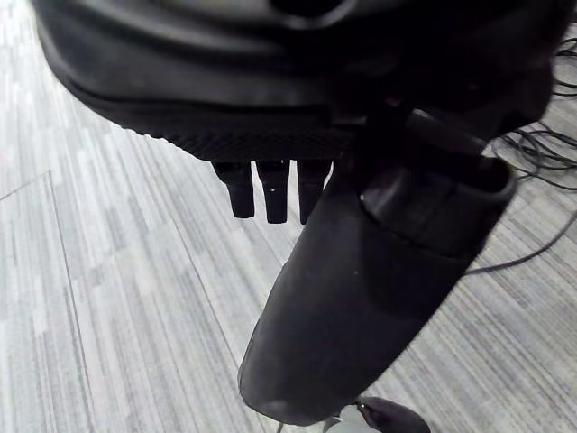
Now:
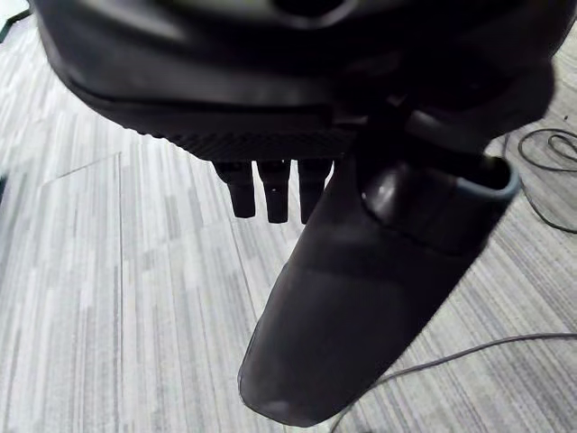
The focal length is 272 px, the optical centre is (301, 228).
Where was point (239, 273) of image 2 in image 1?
[190, 270]
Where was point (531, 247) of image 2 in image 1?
hidden
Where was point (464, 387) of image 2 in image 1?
hidden
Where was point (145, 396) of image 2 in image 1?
[116, 404]
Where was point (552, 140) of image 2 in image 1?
hidden
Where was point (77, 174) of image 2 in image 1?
[7, 201]
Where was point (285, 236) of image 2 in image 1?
[230, 228]
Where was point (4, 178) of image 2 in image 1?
out of view
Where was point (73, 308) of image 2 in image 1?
[28, 337]
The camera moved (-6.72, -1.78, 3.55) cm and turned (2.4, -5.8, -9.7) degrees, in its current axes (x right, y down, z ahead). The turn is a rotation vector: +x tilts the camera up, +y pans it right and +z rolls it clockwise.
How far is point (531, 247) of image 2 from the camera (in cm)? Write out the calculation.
Match in image 1: hidden, so can't triangulate
Estimated depth ≈ 54.4 cm
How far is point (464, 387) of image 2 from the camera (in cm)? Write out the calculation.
Match in image 1: hidden, so can't triangulate
Estimated depth ≈ 46.0 cm
